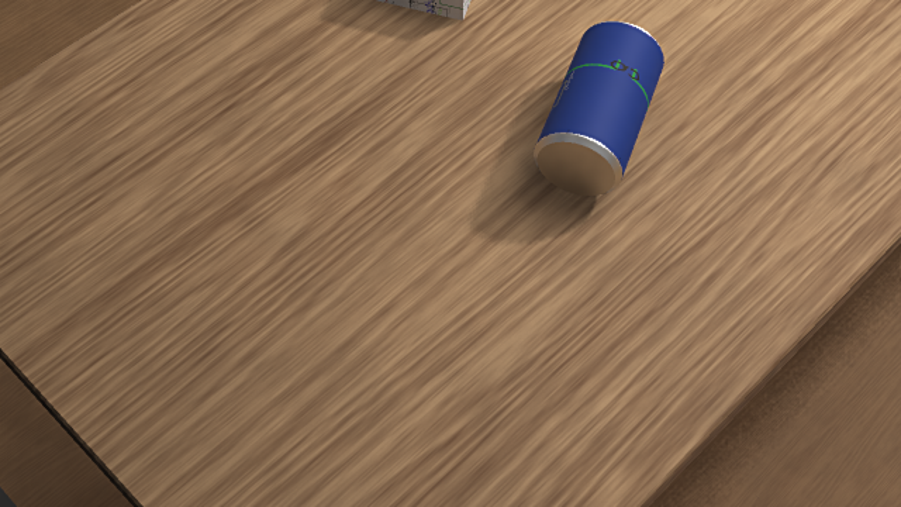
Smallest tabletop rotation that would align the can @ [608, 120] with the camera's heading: 19 deg
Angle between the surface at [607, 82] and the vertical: 86 deg
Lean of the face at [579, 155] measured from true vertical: 0 deg
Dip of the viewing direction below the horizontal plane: 57 deg
